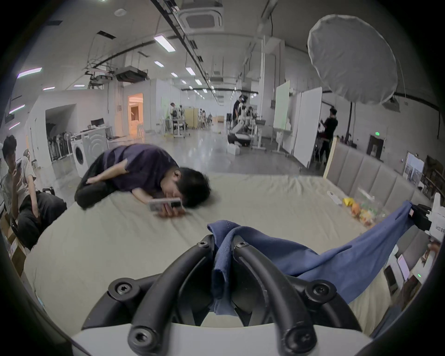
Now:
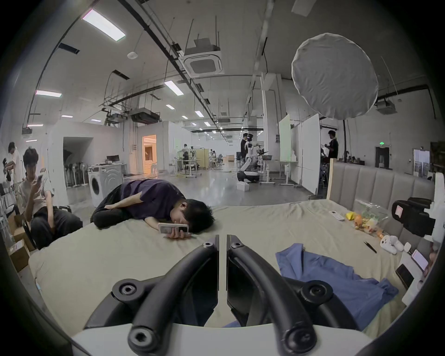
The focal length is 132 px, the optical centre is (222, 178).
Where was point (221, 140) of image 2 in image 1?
[212, 100]
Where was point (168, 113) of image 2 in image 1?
[157, 70]
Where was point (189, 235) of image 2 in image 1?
[184, 210]
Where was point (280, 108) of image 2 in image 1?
[279, 74]
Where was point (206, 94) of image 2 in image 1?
[199, 52]
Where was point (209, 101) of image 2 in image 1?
[202, 59]
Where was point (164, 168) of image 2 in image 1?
[151, 128]
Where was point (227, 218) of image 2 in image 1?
[224, 189]
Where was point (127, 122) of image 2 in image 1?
[112, 82]
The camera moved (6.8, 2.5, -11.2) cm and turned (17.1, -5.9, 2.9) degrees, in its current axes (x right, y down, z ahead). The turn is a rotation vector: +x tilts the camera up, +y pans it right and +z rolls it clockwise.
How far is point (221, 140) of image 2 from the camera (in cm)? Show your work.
In image 1: (212, 100)
Lens distortion: too large to triangulate
Depth ≈ 726.6 cm
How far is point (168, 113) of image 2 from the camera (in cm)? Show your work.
In image 1: (157, 70)
Lens distortion: too large to triangulate
Depth ≈ 692.3 cm
